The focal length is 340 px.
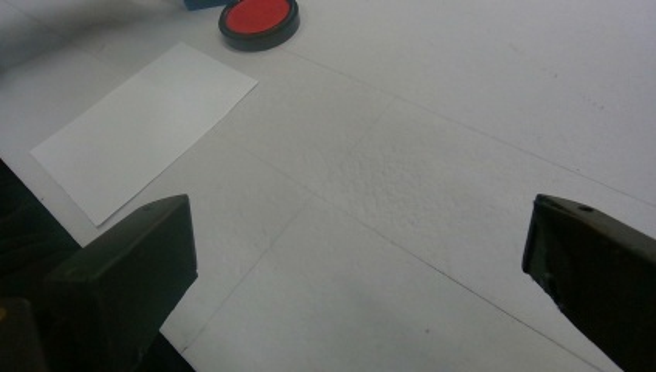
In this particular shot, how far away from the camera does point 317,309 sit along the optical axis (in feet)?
0.549

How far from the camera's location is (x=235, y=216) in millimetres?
200

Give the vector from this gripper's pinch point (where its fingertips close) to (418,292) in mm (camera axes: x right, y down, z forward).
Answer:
(36, 46, 53)

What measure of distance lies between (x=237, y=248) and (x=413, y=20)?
224mm

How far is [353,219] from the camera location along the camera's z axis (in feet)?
0.623

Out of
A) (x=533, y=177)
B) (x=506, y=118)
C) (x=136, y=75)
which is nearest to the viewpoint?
(x=533, y=177)

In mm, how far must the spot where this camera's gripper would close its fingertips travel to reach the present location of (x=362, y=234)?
76

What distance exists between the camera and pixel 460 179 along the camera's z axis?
0.637 feet

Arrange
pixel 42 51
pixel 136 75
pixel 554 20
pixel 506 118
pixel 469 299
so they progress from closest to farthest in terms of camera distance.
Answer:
1. pixel 469 299
2. pixel 506 118
3. pixel 554 20
4. pixel 136 75
5. pixel 42 51

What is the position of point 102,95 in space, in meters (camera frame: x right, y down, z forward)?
(-0.183, -0.073, 0.272)

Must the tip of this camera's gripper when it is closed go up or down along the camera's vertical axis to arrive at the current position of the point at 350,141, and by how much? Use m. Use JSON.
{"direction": "up", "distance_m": 0.035}

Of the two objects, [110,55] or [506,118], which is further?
[110,55]

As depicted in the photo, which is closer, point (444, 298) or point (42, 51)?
point (444, 298)

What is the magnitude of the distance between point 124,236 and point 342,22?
263 mm

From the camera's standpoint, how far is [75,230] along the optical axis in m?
0.209

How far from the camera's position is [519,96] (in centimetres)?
21.9

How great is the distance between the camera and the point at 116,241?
7.1 cm

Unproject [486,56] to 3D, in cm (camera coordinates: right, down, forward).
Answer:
(11.5, -9.3, 24.1)

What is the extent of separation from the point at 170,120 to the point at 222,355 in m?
0.169

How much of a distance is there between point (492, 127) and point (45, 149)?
31.6 centimetres

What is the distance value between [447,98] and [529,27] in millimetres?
97

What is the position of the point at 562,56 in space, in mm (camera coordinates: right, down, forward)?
(164, -90, 232)

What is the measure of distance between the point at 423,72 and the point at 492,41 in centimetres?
6.1

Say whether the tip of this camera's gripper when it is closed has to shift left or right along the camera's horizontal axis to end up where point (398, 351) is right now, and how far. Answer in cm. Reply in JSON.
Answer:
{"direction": "right", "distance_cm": 2.4}

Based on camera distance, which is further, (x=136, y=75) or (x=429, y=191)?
(x=136, y=75)

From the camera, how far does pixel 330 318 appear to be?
164mm

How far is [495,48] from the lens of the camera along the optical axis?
24.4cm
